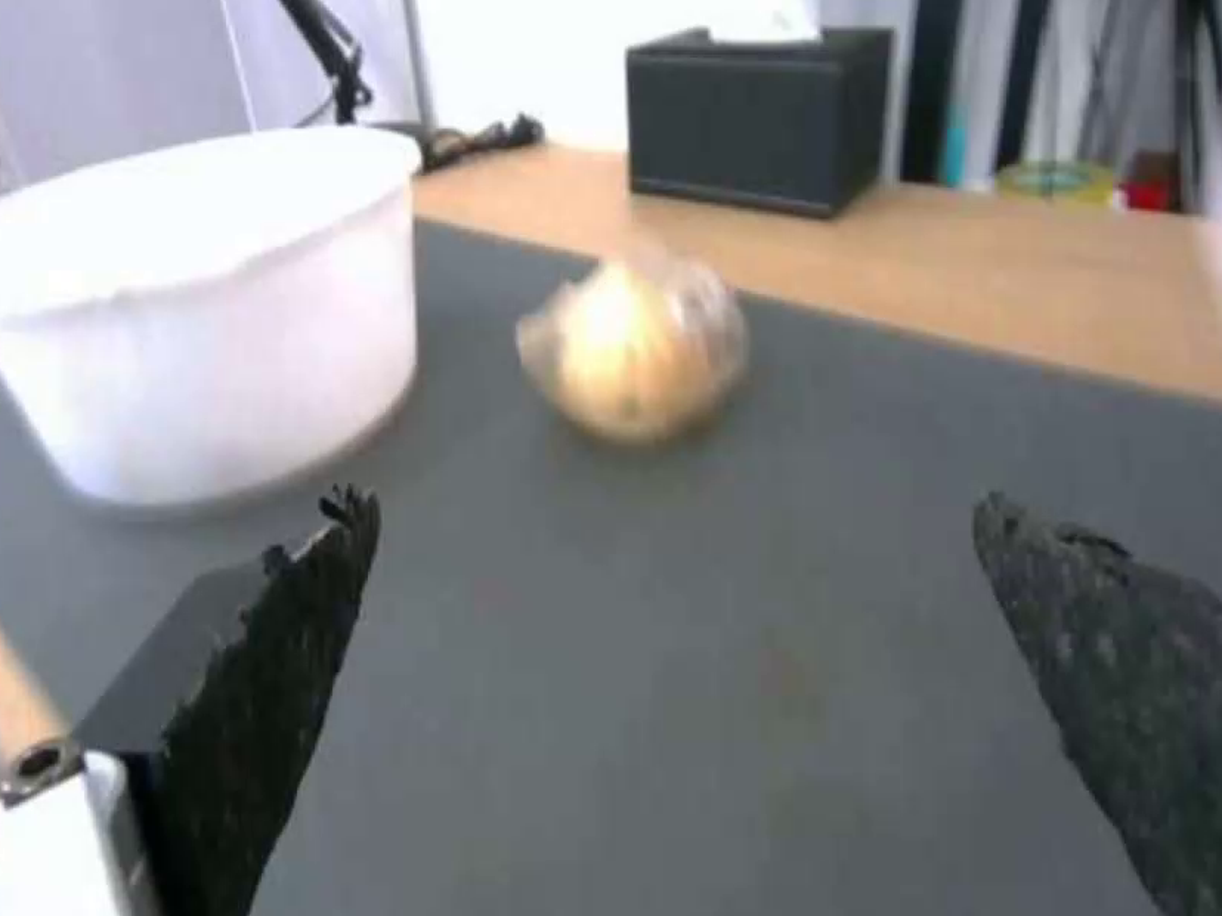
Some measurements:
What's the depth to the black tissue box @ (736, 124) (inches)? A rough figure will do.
24in
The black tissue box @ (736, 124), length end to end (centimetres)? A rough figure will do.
22cm
